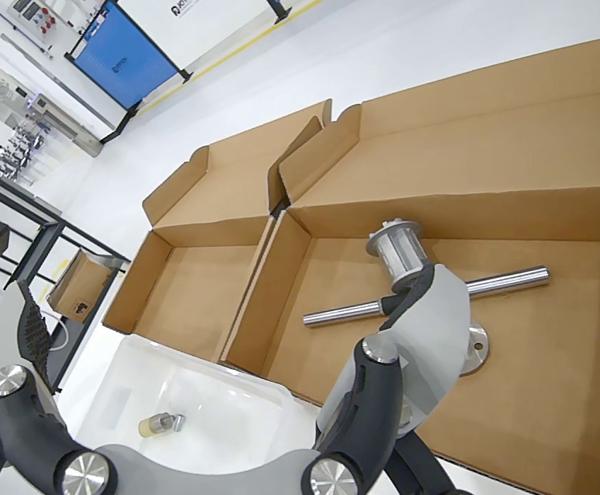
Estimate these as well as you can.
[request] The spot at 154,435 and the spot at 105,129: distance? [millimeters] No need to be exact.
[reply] 4186 millimeters
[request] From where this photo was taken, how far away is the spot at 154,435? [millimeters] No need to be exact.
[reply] 453 millimeters
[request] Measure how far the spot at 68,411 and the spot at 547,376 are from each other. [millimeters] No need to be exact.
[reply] 723 millimeters
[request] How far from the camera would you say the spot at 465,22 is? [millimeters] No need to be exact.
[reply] 1626 millimeters
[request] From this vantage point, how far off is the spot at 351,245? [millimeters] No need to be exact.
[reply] 451 millimeters
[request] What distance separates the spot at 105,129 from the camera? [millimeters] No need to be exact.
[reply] 3685 millimeters
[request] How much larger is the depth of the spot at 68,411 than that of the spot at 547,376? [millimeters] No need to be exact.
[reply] 285 millimeters
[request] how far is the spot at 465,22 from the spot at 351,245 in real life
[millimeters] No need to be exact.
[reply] 1690 millimeters
